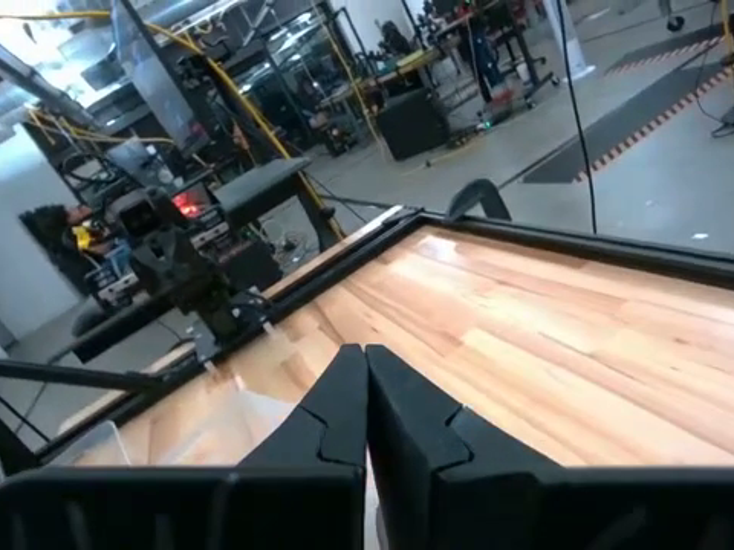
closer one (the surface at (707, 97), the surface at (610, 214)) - the surface at (610, 214)
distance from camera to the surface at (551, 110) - 4.29 meters
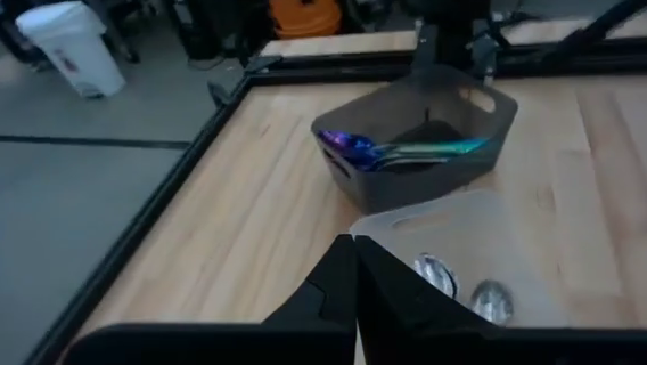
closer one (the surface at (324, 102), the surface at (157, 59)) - the surface at (324, 102)
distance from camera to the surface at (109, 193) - 2.03 meters
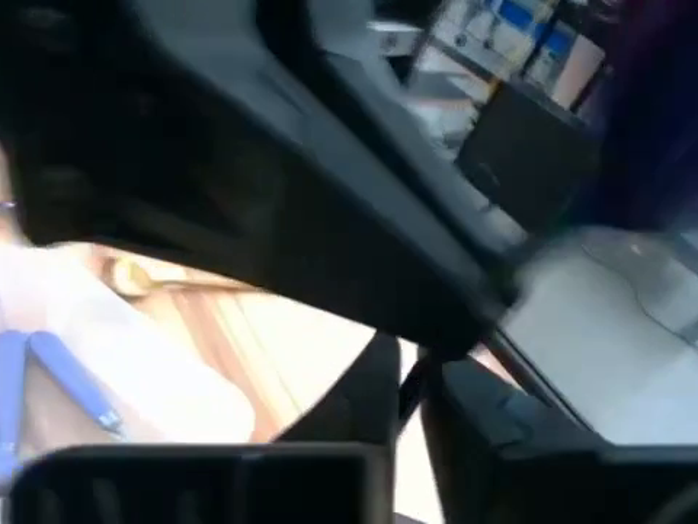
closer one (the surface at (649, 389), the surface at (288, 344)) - the surface at (288, 344)
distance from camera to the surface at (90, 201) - 0.08 meters
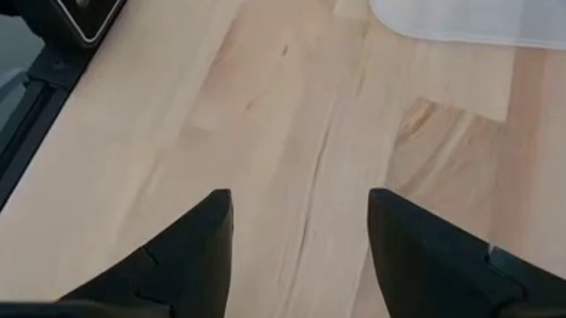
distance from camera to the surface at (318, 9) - 0.24 meters
